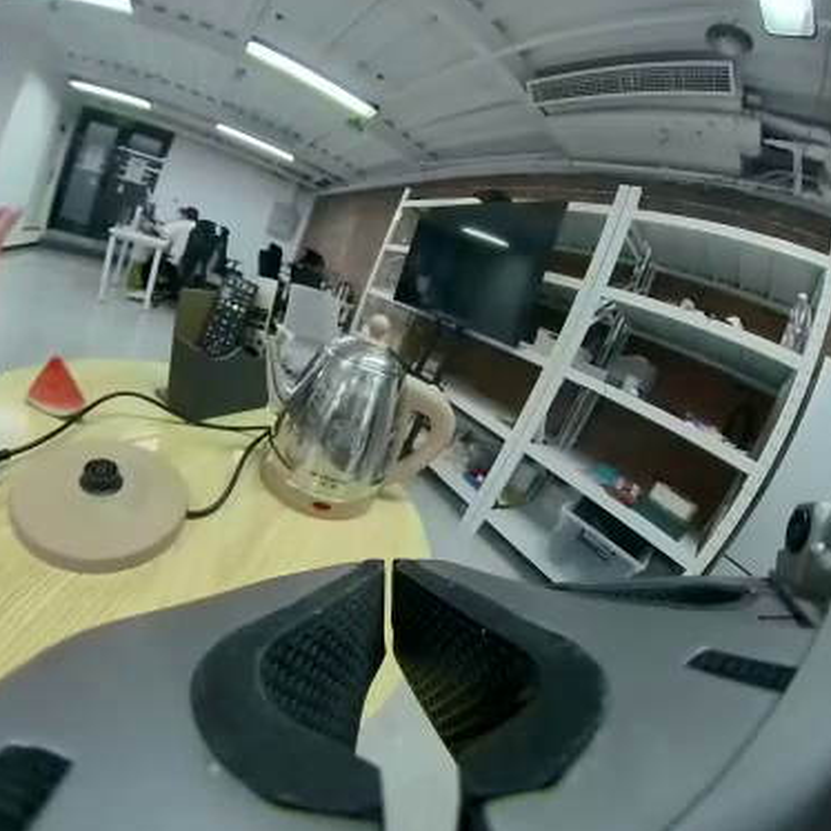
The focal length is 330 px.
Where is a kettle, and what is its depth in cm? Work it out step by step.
Pixel: (343, 423)
Endpoints: (270, 436), (446, 400)
Span in the image = √((446 - 270)² + (436 - 400)²) = 180 px
Real span ≈ 21.0 cm
Distance from the camera = focal length × real span / span in the image = 330 × 21.0 / 180 = 38.5 cm
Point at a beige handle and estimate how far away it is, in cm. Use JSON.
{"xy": [421, 398], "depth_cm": 39.4}
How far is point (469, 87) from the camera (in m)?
2.155
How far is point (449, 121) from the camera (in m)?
2.786
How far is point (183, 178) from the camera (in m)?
4.529
